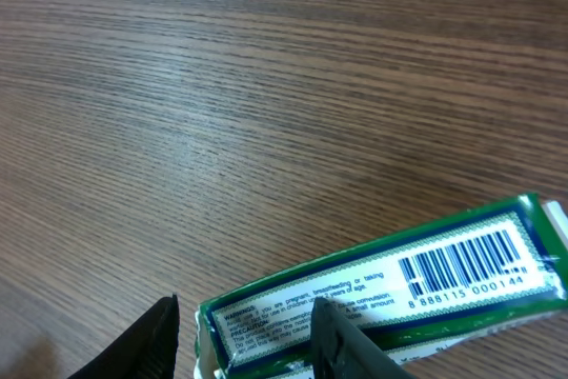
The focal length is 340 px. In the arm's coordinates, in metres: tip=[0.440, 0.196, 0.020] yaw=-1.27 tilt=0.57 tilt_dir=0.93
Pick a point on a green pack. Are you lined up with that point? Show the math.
Green pack: pixel (454, 279)
Going straight down, the gripper lands at: (245, 313)
Offset right in the picture: about 0.052 m
Offset up in the picture: about 0.014 m
Picture right, in the arm's axes = (cos(yaw), sin(yaw)) = (cos(-1.27), sin(-1.27)) = (0.296, -0.955)
Picture up, in the arm's axes = (-sin(yaw), cos(yaw)) = (0.955, 0.296)
Move = offset right * picture right + offset up * picture up = 0.052 * (0.296, -0.955) + 0.014 * (0.955, 0.296) = (0.029, -0.046) m
Goal = tip + move = (0.440, 0.196) + (0.029, -0.046) = (0.469, 0.150) m
Distance to move = sqrt(0.029^2 + (-0.046)^2) = 0.054 m
Lined up (within 0.02 m)? 0.054 >= 0.02, so no
